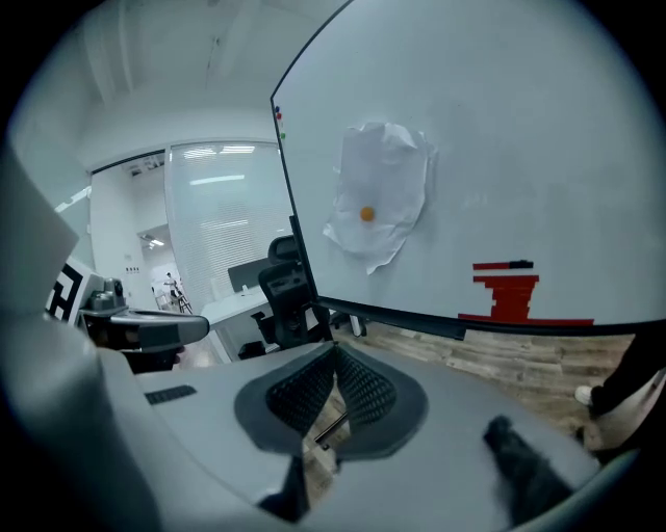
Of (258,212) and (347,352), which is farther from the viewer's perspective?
(258,212)

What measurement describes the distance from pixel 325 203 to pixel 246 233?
4.406 feet

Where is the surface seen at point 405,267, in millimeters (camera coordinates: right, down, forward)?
(138, 5, 293)

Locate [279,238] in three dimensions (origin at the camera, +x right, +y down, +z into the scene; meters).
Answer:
(-0.309, -0.148, 0.836)

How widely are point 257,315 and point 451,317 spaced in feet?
3.918

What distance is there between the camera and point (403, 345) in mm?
1248

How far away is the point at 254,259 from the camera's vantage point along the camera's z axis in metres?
1.471

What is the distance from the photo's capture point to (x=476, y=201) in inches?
6.79

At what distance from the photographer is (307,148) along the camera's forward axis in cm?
40.3

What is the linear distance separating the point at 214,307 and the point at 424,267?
1.431 m

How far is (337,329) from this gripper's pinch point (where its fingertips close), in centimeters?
181.5

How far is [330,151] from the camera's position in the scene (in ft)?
1.131

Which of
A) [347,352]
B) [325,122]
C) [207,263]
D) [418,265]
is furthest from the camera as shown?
[207,263]

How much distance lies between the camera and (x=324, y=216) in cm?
43.3

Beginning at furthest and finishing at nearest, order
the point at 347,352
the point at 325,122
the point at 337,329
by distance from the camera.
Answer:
the point at 337,329 > the point at 325,122 > the point at 347,352

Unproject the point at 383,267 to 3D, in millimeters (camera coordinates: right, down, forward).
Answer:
(105, 5, 332)

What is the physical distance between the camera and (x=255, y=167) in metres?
1.485

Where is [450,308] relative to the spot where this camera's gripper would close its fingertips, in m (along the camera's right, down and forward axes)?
(0.214, 0.025, 0.135)

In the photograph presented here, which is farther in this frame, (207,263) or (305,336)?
(207,263)

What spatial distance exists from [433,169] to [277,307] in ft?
3.202

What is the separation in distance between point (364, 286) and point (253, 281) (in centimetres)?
135.4

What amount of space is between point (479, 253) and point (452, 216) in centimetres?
7.0

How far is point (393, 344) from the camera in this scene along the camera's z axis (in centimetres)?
130.3

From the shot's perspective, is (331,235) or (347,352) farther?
(331,235)

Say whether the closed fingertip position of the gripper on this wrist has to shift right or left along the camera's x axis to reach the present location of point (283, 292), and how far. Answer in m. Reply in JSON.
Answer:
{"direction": "left", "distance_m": 0.304}

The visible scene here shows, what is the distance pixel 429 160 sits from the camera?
20.2cm

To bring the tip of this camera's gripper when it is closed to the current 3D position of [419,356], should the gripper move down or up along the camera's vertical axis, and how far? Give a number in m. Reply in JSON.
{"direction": "down", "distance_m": 0.682}
